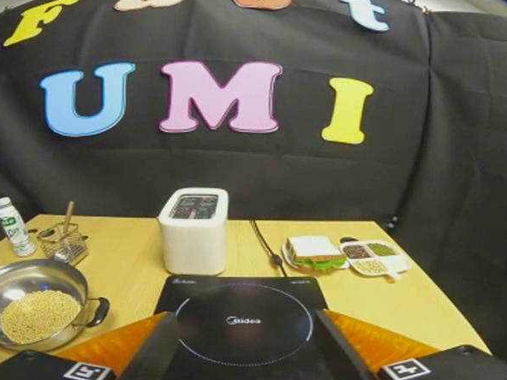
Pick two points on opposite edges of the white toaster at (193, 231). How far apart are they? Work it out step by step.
True size ≈ 11.7 cm
Endpoints: (161, 231), (227, 231)
Size in the image = 227 - 161 = 66 px
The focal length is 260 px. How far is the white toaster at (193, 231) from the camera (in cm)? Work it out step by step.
Depth = focal length * true size / size in the image = 260 * 11.7 / 66 = 46.1 cm
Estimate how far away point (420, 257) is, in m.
0.843
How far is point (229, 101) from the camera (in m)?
0.651
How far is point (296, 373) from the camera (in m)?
0.258
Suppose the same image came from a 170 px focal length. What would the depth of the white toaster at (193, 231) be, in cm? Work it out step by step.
Depth = focal length * true size / size in the image = 170 * 11.7 / 66 = 30.1 cm
